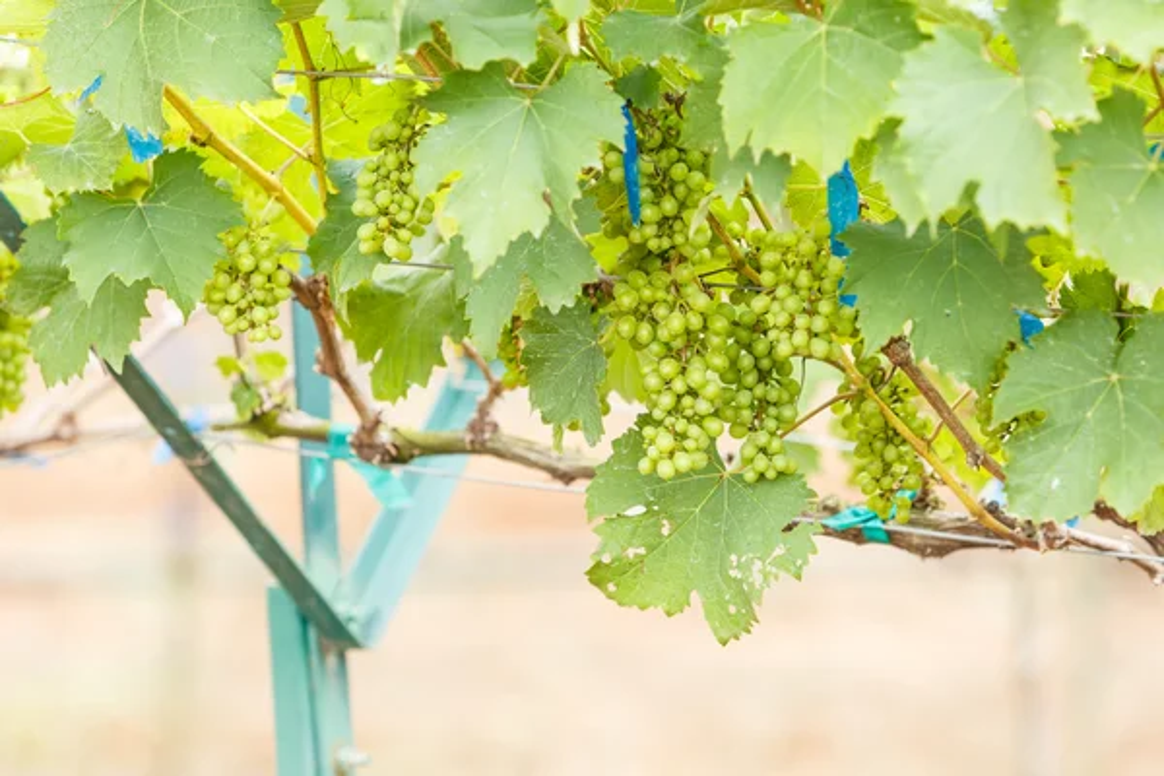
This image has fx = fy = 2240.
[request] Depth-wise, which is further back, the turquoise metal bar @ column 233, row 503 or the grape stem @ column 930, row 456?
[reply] turquoise metal bar
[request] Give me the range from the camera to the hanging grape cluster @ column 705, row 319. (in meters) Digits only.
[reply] 1.23
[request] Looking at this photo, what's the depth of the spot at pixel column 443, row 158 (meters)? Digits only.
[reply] 1.14
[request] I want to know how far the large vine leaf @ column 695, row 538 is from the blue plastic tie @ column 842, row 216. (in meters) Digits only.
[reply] 0.20
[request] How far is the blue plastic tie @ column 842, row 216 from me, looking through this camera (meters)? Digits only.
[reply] 1.21
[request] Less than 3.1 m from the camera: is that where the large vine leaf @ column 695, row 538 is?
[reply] yep
